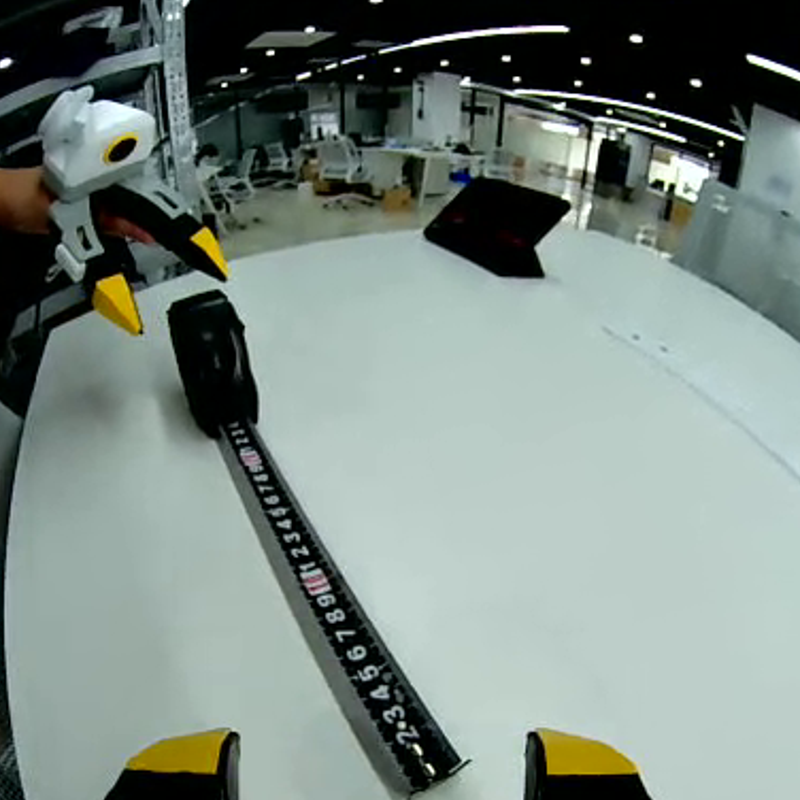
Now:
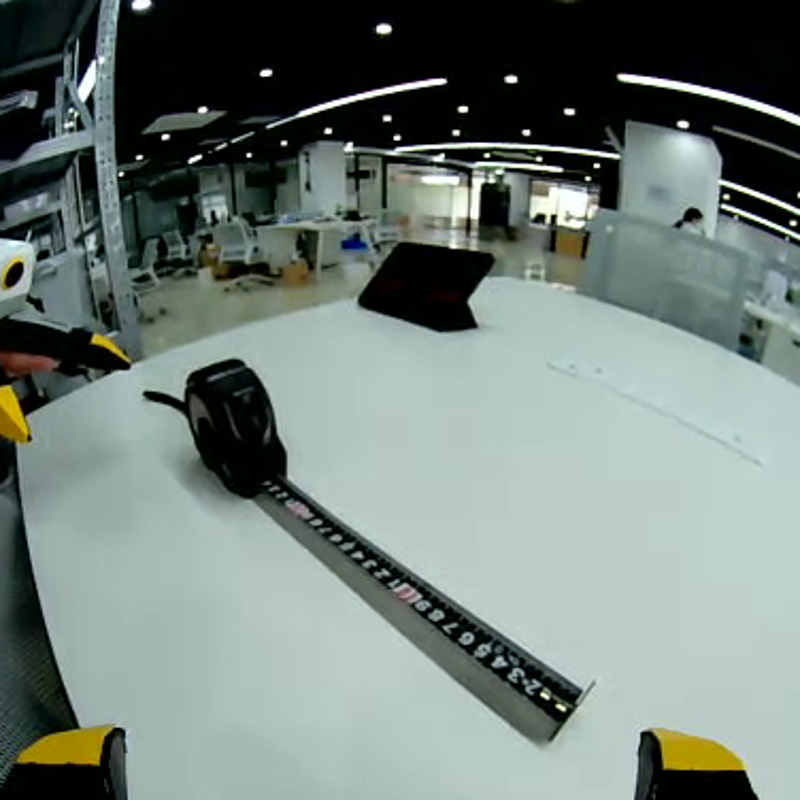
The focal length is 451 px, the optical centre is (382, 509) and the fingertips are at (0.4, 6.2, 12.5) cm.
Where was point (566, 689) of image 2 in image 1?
[444, 750]
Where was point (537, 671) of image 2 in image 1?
[419, 717]
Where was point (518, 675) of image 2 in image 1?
[396, 715]
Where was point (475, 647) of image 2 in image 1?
[361, 667]
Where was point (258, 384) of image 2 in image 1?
[232, 319]
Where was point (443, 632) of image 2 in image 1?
[332, 640]
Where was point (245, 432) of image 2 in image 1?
[209, 371]
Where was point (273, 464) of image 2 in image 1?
[243, 405]
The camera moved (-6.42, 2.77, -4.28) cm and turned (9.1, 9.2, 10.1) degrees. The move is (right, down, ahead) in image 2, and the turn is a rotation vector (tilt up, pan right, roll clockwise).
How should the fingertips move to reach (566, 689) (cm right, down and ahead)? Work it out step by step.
In image 1: (444, 750)
Lens distortion: noticeable, but triangulation still works here
Corrected for the turn = (444, 750) rotated by (-9.1, -9.2, -10.1) degrees = (425, 836)
Shift in y = 836 - 689 = 147 px
Pixels from centre = 836 - 509 = 327 px
Depth = (focal length * move down - pixels from centre * move ahead) / shift = (451 * 2.77 - 327 * (-4.28)) / 147 = (1249.27 - (-1399.56)) / 147 = 2648.83 / 147 = 18.0 cm
Right of the camera: about 8.3 cm
Down from the camera: about 8.1 cm
From the fingertips = (right, down, depth) - fingertips = (8.3, 8.1, 18.0) - (0.4, 6.2, 12.5) = (7.9, 1.9, 5.5) cm
Is that point where the fingertips would close? no
